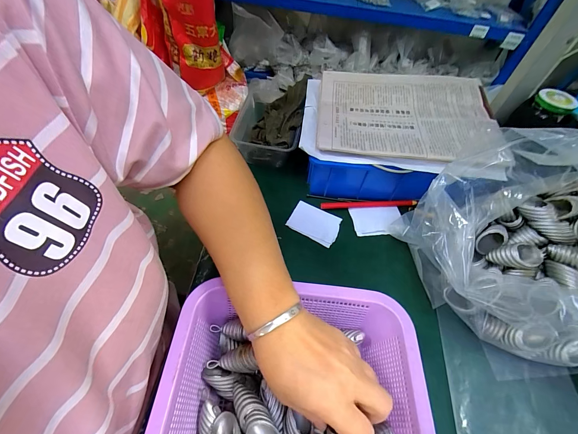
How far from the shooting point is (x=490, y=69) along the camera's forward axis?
167.8 cm

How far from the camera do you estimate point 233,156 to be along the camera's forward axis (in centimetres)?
27.2

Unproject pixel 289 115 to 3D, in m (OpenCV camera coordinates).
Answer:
(0.000, -0.182, 0.499)

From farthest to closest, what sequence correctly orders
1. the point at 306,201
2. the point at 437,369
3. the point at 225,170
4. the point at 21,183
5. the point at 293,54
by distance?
the point at 293,54 > the point at 306,201 > the point at 437,369 > the point at 225,170 > the point at 21,183

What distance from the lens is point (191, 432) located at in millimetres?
251

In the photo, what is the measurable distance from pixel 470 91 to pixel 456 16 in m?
1.443

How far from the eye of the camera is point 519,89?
17.27 inches

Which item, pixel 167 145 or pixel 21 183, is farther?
pixel 167 145

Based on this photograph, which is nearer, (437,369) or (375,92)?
(437,369)

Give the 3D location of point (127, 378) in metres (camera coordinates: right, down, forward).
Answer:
(-0.117, 0.117, 0.202)

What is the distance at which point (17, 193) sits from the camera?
0.137 metres

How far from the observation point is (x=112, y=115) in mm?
181

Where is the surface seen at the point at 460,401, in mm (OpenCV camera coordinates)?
(189, 203, 305)

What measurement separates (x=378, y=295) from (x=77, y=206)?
0.867 ft

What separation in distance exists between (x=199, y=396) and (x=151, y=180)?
20.5 centimetres

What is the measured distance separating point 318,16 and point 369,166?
6.495 feet

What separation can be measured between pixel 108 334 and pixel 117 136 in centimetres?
13.0

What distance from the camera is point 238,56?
2039 millimetres

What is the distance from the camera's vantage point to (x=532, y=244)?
0.296 metres

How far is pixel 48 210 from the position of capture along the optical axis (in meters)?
0.148

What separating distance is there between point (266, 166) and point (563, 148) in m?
0.383

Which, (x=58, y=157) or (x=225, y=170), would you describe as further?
(x=225, y=170)

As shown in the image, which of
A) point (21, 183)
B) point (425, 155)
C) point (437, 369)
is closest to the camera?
point (21, 183)
